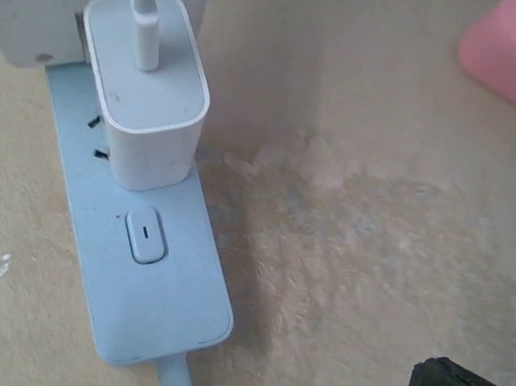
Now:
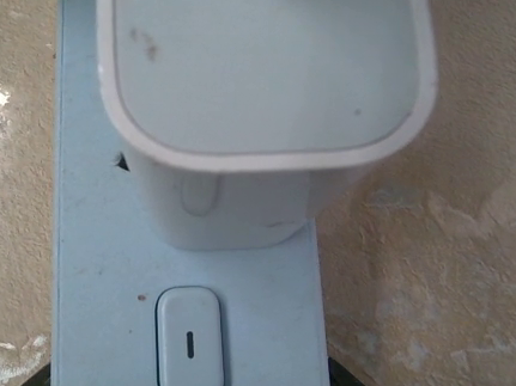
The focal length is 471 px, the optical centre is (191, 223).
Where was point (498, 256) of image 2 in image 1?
[263, 183]
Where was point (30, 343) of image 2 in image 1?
[1, 259]
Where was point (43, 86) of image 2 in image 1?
out of view
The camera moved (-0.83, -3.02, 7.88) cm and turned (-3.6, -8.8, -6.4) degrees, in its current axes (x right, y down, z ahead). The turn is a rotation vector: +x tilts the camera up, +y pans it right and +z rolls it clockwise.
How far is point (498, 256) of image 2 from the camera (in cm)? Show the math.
In image 1: (263, 183)
Lens distortion: small
With the camera's turn undone = (263, 183) rotated by (3.6, 8.8, 6.4) degrees = (346, 164)
Parallax in x = 346 - 498 = -152 px
Pixels from centre = 346 - 191 = 155 px
Depth = (focal length * move right - pixels from centre * move ahead) / parallax = (471 * (-0.83) - 155 * 7.88) / (-152) = (-390.93 - 1221.4) / (-152) = -1612.33 / (-152) = 10.6 cm
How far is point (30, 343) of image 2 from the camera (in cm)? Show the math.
In image 1: (1, 259)
Lens distortion: small
With the camera's turn undone = (1, 259) rotated by (3.6, 8.8, 6.4) degrees = (80, 212)
Parallax in y = 212 - 343 = -131 px
Pixels from centre = 212 - 223 = -11 px
Depth = (focal length * move down - pixels from centre * move ahead) / parallax = (471 * (-3.02) - (-11) * 7.88) / (-131) = (-1422.42 - (-86.68)) / (-131) = -1335.74 / (-131) = 10.2 cm
